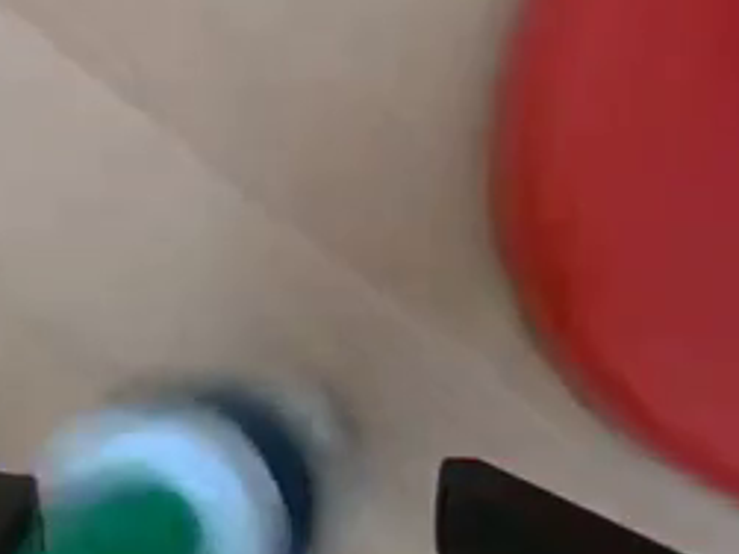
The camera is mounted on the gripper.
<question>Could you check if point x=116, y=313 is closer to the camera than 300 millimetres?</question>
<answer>yes</answer>
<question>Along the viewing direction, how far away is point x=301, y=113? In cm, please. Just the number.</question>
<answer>18</answer>
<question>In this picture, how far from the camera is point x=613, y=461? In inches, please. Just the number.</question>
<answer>8</answer>
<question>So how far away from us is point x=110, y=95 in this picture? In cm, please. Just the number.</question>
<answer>17</answer>
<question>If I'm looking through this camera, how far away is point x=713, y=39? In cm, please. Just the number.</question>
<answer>16</answer>
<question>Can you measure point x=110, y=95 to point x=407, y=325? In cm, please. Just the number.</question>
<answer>7</answer>
